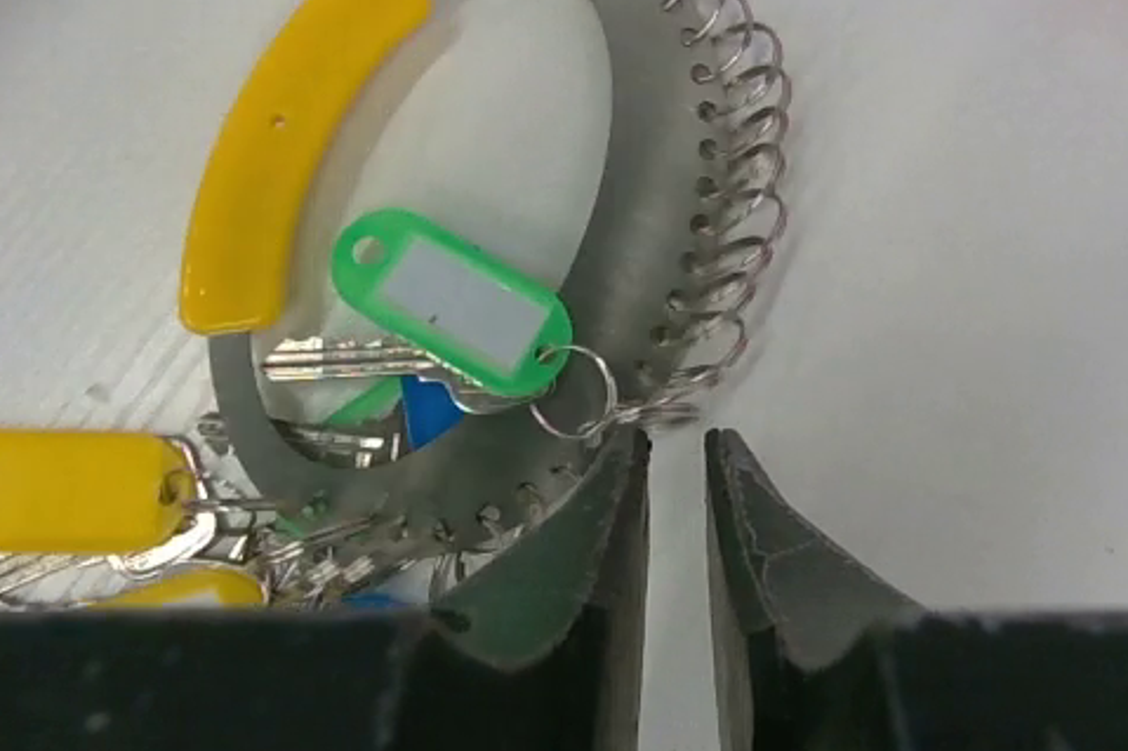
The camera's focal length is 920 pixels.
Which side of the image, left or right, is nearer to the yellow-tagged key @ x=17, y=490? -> Left.
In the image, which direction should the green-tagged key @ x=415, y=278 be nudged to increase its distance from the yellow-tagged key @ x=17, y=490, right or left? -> Right.
